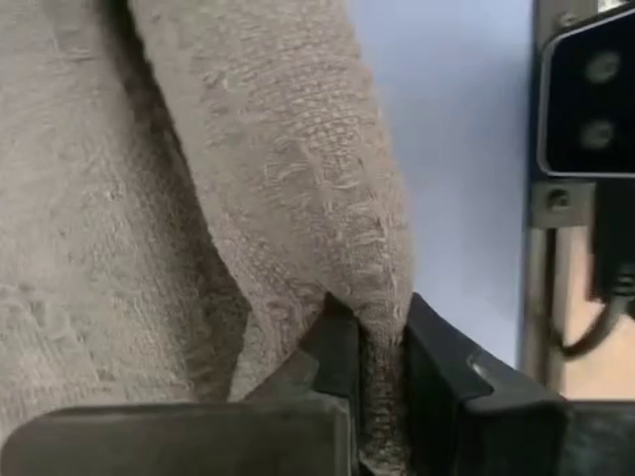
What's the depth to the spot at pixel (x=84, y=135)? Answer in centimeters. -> Approx. 11.0 centimeters
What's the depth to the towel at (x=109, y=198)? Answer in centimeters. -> Approx. 11.3 centimeters
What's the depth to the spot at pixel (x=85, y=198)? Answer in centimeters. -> Approx. 11.2 centimeters
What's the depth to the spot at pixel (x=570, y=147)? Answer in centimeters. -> Approx. 12.2 centimeters
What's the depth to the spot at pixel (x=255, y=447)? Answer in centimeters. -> Approx. 3.6 centimeters
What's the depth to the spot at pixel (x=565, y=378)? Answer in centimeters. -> Approx. 15.5 centimeters
